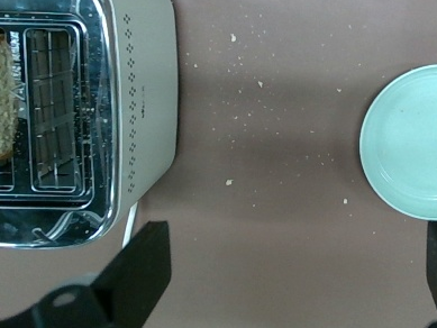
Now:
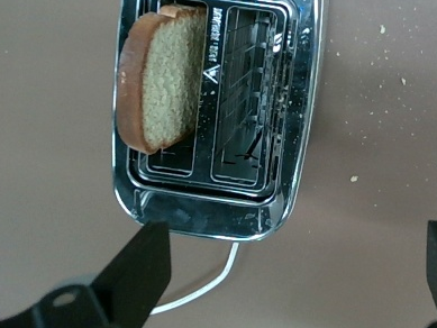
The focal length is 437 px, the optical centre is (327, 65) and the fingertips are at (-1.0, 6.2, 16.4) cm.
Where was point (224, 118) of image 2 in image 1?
[42, 132]
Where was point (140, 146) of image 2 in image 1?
out of view
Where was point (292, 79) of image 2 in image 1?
[90, 87]
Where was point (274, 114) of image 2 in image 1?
[82, 122]
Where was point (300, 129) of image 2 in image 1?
[107, 133]
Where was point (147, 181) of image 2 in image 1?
out of view
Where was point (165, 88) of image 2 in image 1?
out of view
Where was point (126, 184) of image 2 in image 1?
out of view
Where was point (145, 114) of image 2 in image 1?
out of view
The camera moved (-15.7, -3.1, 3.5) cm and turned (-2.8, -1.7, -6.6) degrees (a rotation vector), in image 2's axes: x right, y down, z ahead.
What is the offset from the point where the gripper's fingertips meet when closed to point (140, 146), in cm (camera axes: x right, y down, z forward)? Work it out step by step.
In image 1: out of view, so can't triangulate
Depth by eye ~ 29.7 cm
Right of the camera = (x - centre x) * depth / focal length = (140 - 327) * 29.7 / 437 = -12.7 cm
Down from the camera = (y - centre y) * depth / focal length = (146 - 65) * 29.7 / 437 = 5.5 cm
From the fingertips = (right, down, depth) - fingertips = (-12.7, 5.5, 29.7) - (-1.0, 6.2, 16.4) = (-11.7, -0.7, 13.3) cm
Is that point where the fingertips would close? no
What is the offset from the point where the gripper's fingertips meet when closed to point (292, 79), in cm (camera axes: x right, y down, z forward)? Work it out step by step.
In image 1: (90, 87)
Lens distortion: small
Corrected for the turn = (90, 87) rotated by (2.8, 1.7, 6.6) degrees = (107, 39)
Shift in x = 107 - 292 = -185 px
Pixels from centre = 107 - 327 = -220 px
Depth = (focal length * move right - pixels from centre * move ahead) / shift = (437 * (-15.7) - (-220) * 3.5) / (-185) = (-6860.9 - (-770)) / (-185) = -6090.9 / (-185) = 32.9 cm
Right of the camera = (x - centre x) * depth / focal length = (292 - 327) * 32.9 / 437 = -2.6 cm
Down from the camera = (y - centre y) * depth / focal length = (79 - 65) * 32.9 / 437 = 1.1 cm
From the fingertips = (right, down, depth) - fingertips = (-2.6, 1.1, 32.9) - (-1.0, 6.2, 16.4) = (-1.6, -5.1, 16.5) cm
Is that point where the fingertips would close? no
